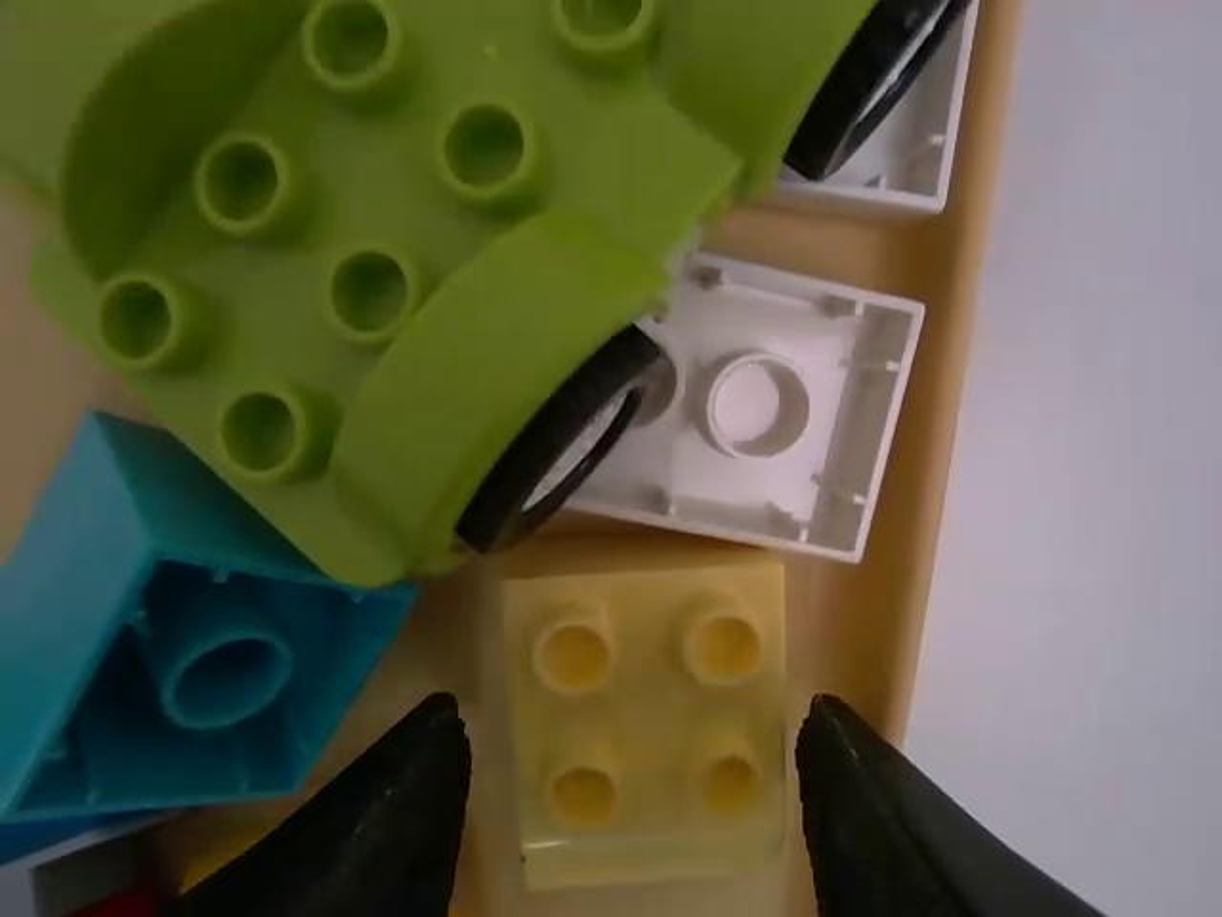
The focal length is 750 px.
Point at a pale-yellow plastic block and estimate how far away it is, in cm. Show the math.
Location: (642, 644)
Edges: (641, 542), (656, 878)
Span in the image = √((656 − 641)² + (878 − 542)²) = 336 px
Physical span ≈ 4.0 cm
Depth = focal length × physical span / span in the image = 750 × 4.0 / 336 = 8.9 cm
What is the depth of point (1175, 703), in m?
0.113
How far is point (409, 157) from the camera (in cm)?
6.8
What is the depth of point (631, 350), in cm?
6.6
